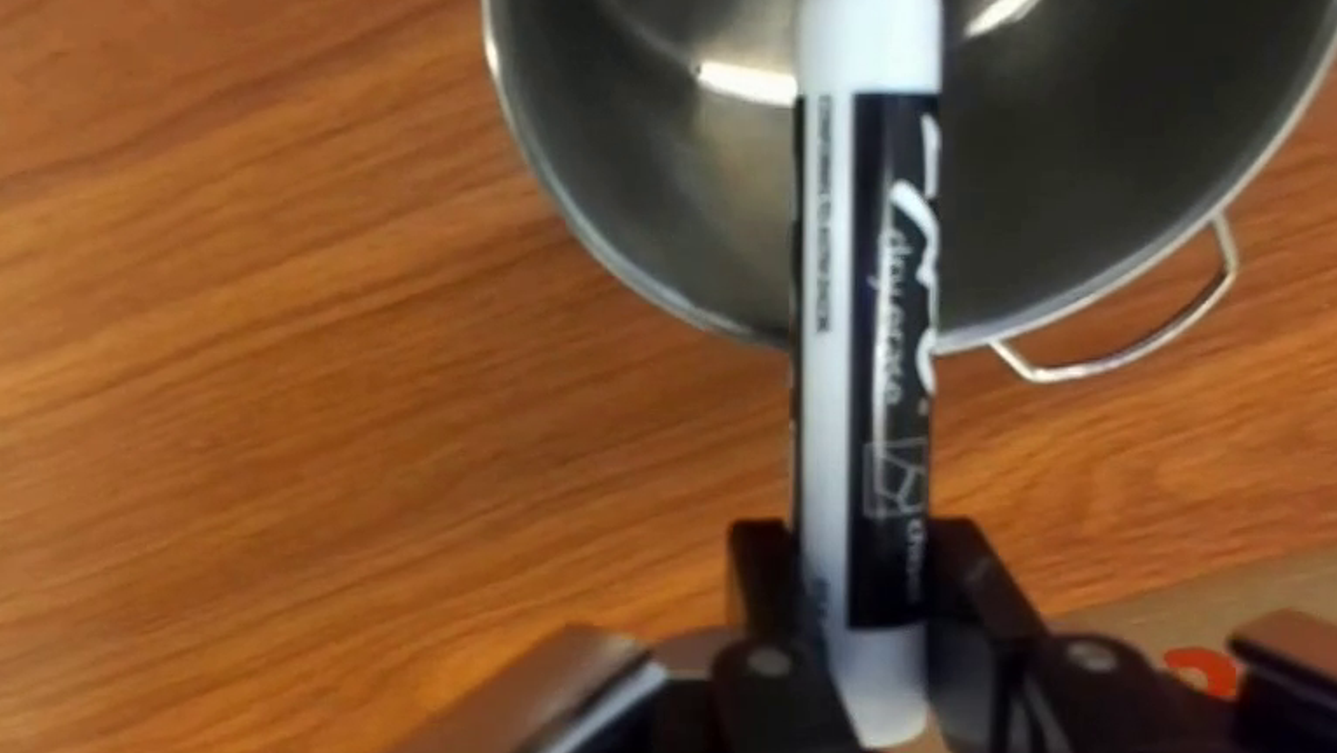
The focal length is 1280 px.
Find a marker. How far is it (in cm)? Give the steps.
Pixel: (866, 283)
Endpoints: (798, 290), (938, 290)
Span in pixels = 938 − 798 = 140 px
Real span ≈ 1.6 cm
Distance = focal length × real span ÷ span in pixels = 1280 × 1.6 ÷ 140 = 14.6 cm
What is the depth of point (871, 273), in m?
0.148
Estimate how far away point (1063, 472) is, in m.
0.277
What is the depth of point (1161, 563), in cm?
29.9
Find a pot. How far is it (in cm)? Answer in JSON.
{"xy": [1103, 124], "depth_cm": 17.7}
